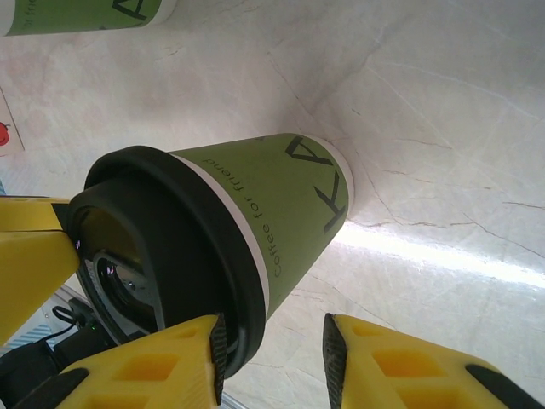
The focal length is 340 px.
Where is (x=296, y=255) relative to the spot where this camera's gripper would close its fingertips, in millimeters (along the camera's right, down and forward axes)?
(8, -18, 20)

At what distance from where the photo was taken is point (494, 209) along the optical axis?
146 millimetres

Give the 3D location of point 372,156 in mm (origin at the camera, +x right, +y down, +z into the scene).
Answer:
(53, -25, 171)

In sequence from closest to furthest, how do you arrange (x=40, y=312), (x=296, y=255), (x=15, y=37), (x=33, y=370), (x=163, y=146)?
1. (x=296, y=255)
2. (x=163, y=146)
3. (x=15, y=37)
4. (x=33, y=370)
5. (x=40, y=312)

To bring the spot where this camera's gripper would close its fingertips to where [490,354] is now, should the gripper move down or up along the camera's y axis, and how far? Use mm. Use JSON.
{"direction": "down", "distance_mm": 41}

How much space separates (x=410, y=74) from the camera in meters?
0.147

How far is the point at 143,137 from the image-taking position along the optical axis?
0.282 metres

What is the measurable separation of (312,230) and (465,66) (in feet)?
0.302

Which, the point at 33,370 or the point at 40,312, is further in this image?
the point at 40,312

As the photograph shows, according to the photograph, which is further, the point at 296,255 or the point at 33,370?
the point at 33,370

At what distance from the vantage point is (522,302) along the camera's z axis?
15.2 centimetres

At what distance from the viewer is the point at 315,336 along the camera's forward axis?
0.242m

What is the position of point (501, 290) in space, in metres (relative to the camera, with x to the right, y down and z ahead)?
(0.110, 0.040, 0.156)

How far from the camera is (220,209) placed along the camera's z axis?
0.090 meters

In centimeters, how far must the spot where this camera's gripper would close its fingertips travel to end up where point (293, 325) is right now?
17.0

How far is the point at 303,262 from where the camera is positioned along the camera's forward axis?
0.119 meters

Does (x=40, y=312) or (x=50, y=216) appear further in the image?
(x=40, y=312)

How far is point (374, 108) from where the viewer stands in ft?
0.530

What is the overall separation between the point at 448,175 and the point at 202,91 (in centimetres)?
15.9

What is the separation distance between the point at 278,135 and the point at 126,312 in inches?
3.79

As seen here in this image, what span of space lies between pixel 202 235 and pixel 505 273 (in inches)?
5.67

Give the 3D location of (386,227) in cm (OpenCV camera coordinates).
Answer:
(6.3, 1.2, 18.0)

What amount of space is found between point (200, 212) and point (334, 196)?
0.075 m

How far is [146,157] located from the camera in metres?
0.093

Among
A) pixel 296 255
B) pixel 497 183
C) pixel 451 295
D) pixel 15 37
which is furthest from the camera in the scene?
pixel 15 37

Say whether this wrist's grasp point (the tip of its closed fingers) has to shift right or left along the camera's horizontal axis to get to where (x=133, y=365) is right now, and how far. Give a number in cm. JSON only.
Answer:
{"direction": "left", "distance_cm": 2.9}

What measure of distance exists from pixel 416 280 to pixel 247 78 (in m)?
0.150
